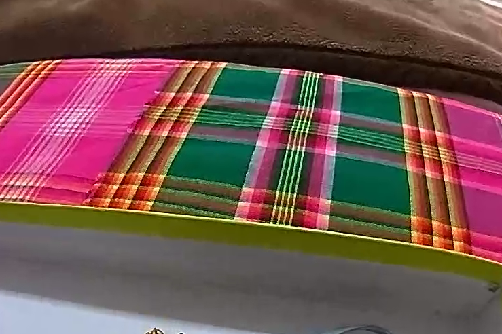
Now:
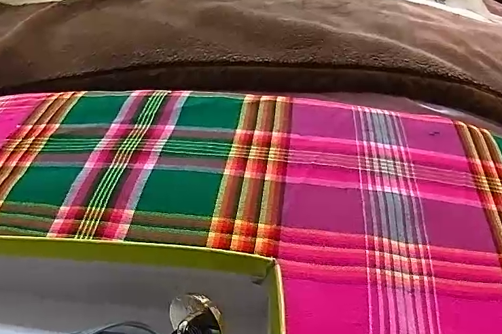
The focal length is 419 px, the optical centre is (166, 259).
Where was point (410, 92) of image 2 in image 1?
[499, 97]
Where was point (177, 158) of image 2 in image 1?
[356, 147]
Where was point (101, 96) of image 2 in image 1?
[247, 70]
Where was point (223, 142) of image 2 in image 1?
[394, 136]
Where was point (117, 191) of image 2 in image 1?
[306, 176]
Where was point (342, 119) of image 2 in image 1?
[488, 125]
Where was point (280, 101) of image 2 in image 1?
[432, 99]
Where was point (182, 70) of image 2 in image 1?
[278, 52]
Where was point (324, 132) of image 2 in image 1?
[478, 137]
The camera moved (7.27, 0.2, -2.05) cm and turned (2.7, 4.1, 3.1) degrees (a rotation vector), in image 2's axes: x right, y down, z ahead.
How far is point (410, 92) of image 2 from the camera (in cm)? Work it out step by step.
Match in image 1: (499, 97)
Lens distortion: too large to triangulate
Depth by eye ≈ 43.7 cm
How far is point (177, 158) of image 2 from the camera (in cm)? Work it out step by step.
Match in image 1: (356, 147)
Lens distortion: too large to triangulate
Depth by eye ≈ 21.9 cm
